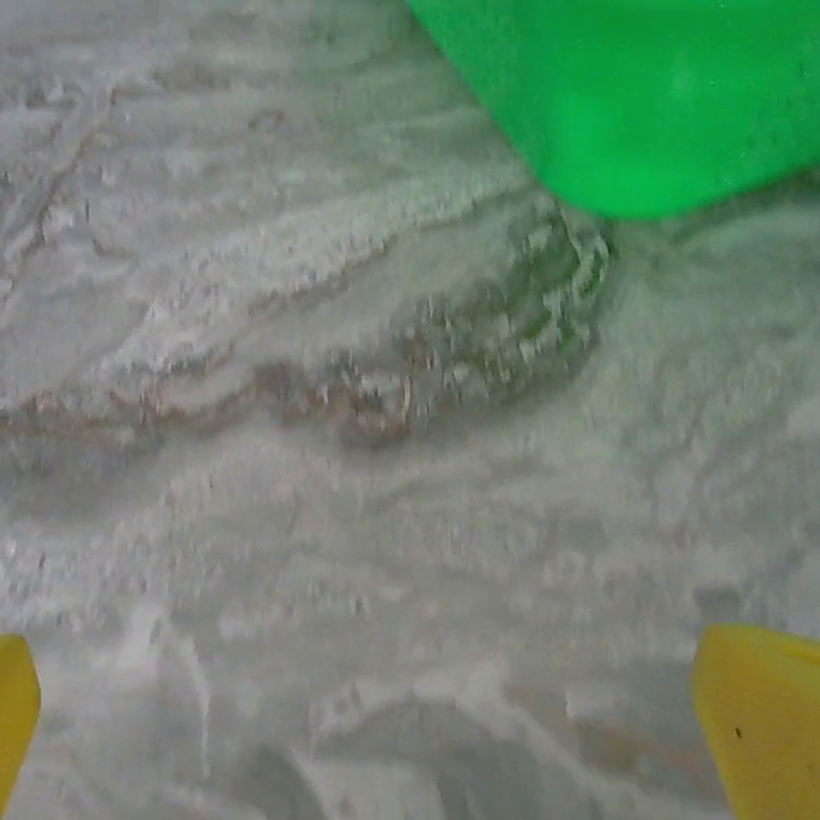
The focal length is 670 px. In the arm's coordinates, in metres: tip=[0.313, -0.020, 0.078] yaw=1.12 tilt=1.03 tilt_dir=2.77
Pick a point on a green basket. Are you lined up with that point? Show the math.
Green basket: pixel (661, 86)
Where the gripper would land if it went straight down: (404, 728)
Gap right in the image ≈ 0.070 m
Gap up in the image ≈ 0.120 m
Image right, in the arm's axes = (cos(yaw), sin(yaw)) = (cos(1.12), sin(1.12)) = (0.436, 0.900)
Image up, in the arm's axes = (-sin(yaw), cos(yaw)) = (-0.900, 0.436)
Move = gap right · image right + gap up · image up = 0.070 · (0.436, 0.900) + 0.120 · (-0.900, 0.436) = (-0.077, 0.115) m
Target = tip + move = (0.313, -0.020) + (-0.077, 0.115) = (0.236, 0.095) m
Distance to move = √((-0.077)² + 0.115²) = 0.138 m
Lined up (within 0.02 m)? 0.138 ≥ 0.02, so no
